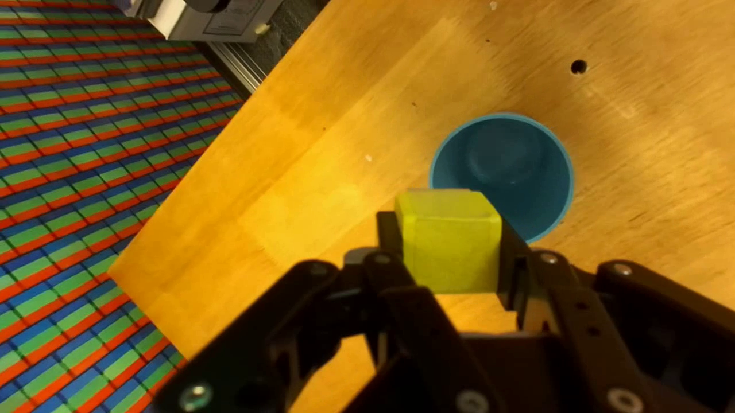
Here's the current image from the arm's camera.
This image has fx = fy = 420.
Query: How far is point (458, 315) from me, looking through this camera? A rough figure will do.
Result: approximately 15in
Query: Checking: how far is the worktop at (299, 201) from my camera right now? A rough figure will do.
Result: approximately 15in
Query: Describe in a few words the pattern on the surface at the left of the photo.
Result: Repeating red, green and blue blocks
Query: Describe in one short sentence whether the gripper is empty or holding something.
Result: The gripper is holding a yellow-green block between its fingers.
Query: I'd like to know which is nearer the camera: the yellow cube at (451, 255) or the point at (85, 144).
Result: the yellow cube
Query: Give me the direct distance from the point at (85, 144) to point (458, 315). A rough figure will do.
Result: approximately 24in
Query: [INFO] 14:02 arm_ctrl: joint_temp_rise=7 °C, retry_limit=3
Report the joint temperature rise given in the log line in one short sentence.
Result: The joint temperature rise is 7 °C.
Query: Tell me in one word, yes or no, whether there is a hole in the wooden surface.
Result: Yes
